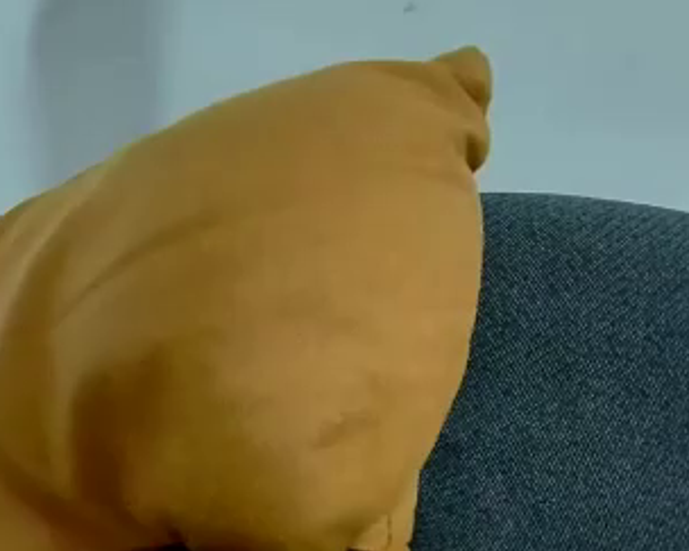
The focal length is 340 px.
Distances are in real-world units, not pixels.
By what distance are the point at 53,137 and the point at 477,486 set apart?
1.613 feet

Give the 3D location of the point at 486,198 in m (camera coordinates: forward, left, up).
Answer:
(0.203, -0.080, 0.045)

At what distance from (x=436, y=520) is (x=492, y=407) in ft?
0.238

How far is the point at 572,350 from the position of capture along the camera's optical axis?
0.537 feet

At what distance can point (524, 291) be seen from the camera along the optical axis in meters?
0.175

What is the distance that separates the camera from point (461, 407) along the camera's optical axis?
0.170 m

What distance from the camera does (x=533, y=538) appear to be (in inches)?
5.95

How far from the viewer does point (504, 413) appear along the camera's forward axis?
16.5 centimetres

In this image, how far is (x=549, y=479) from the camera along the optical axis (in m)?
0.155

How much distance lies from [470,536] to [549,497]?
49 mm

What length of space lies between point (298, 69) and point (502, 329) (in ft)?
0.688

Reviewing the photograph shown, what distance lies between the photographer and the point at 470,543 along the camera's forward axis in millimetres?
159

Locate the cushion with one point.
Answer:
(211, 341)

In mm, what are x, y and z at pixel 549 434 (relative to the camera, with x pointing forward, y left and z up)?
(158, -109, -72)

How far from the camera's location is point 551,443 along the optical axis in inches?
6.19
